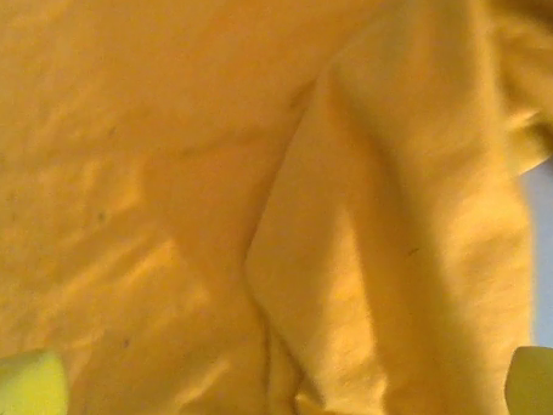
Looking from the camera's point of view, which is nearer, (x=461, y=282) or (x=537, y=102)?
(x=461, y=282)

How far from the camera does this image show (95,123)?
0.22m

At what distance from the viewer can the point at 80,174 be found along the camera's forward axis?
0.21 meters

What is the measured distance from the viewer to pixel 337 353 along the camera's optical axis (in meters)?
0.18

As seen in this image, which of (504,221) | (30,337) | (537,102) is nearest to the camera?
(504,221)

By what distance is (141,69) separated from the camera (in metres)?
0.22

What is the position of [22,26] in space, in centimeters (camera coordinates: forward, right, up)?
(22.5, -12.2, 8.7)

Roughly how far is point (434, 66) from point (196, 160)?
0.11 metres

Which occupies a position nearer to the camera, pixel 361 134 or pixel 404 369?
pixel 361 134

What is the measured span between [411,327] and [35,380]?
0.13 m

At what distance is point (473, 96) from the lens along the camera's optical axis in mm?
135

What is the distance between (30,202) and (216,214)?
0.09 metres

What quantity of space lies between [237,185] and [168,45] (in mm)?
74

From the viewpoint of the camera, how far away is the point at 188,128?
215 millimetres

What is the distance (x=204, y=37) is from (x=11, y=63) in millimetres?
93

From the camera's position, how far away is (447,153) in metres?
0.14

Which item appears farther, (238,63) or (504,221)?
(238,63)

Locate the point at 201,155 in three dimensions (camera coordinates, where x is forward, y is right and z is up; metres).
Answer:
(0.213, -0.034, 0.023)

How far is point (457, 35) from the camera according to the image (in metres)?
0.14

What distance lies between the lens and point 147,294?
0.677 feet

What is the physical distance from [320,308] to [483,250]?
61mm

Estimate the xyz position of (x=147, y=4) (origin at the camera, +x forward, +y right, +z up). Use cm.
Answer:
(22.3, -6.1, 9.6)

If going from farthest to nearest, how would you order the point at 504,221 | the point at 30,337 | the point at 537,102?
1. the point at 30,337
2. the point at 537,102
3. the point at 504,221
